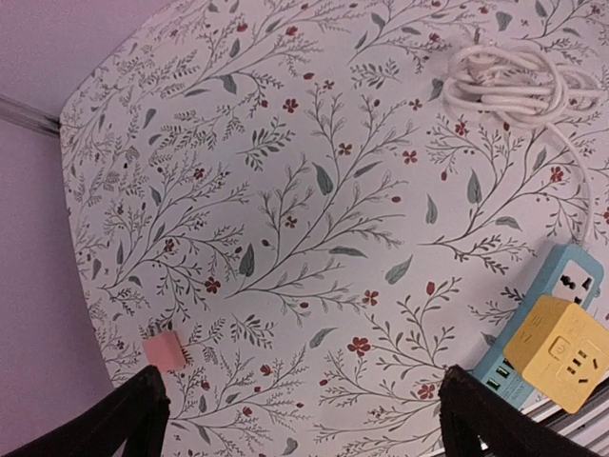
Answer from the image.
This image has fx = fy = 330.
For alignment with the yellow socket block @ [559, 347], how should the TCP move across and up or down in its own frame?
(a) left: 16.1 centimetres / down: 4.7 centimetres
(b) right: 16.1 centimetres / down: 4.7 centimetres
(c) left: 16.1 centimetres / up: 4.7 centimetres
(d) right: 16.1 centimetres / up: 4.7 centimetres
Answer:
(b)
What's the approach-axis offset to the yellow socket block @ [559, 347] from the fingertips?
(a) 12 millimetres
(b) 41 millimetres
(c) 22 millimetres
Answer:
(b)
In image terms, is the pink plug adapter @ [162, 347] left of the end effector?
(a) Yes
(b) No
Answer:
(a)
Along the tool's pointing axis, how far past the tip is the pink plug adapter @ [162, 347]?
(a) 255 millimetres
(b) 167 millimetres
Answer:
(b)
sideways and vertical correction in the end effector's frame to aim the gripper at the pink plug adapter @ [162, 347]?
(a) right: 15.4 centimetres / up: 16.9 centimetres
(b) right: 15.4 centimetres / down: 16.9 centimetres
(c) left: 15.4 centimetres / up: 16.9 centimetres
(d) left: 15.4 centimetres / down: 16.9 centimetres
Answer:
(d)
